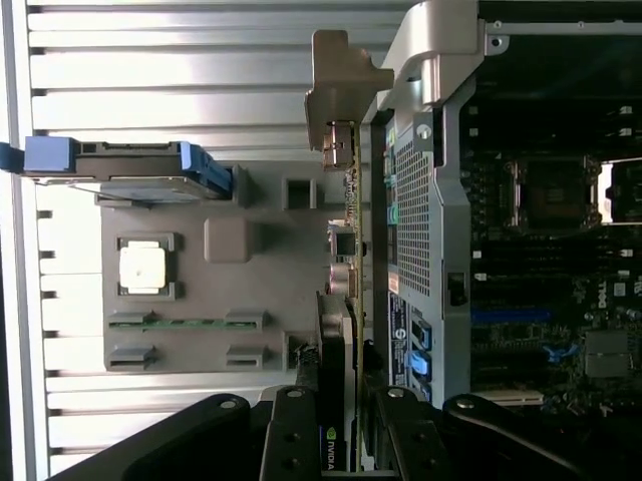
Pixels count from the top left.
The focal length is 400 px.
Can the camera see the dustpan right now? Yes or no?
No.
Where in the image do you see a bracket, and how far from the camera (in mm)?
[340, 84], 122 millimeters
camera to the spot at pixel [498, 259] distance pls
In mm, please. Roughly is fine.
About 382 millimeters.
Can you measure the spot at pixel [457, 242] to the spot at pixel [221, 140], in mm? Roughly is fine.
About 262 millimeters.
